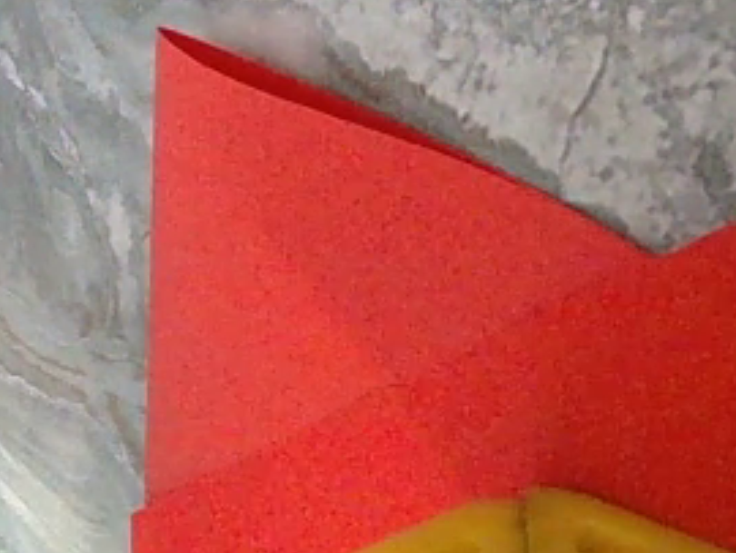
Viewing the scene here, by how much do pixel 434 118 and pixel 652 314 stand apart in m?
0.027

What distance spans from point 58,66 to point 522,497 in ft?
0.285

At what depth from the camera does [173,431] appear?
138mm

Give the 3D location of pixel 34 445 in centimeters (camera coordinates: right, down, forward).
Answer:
(-5.2, 2.6, 18.1)

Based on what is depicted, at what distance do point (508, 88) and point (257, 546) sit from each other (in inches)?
2.65

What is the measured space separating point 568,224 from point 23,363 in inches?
4.57

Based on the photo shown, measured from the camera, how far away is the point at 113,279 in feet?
0.482

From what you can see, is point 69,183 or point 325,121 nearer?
point 325,121

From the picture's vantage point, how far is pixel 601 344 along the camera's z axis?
84mm

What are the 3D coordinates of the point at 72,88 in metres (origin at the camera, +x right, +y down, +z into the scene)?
(-0.038, -0.025, 0.142)

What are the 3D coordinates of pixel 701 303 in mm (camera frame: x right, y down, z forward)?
(24, 2, 76)

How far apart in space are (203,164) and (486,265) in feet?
0.133

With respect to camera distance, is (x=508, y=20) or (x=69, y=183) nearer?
(x=508, y=20)

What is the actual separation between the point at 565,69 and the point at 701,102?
0.041 feet

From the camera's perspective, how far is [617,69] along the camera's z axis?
0.254 feet

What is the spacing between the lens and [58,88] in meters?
0.145

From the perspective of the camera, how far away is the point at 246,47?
4.42 inches

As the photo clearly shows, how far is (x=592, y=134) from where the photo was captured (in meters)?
0.081

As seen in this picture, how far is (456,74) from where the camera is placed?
0.090m

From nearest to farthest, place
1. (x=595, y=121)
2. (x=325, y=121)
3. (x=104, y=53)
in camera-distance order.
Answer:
(x=595, y=121), (x=325, y=121), (x=104, y=53)

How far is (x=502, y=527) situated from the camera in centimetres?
8.5

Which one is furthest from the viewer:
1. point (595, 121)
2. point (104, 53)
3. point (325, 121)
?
point (104, 53)

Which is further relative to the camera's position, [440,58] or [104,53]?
[104,53]
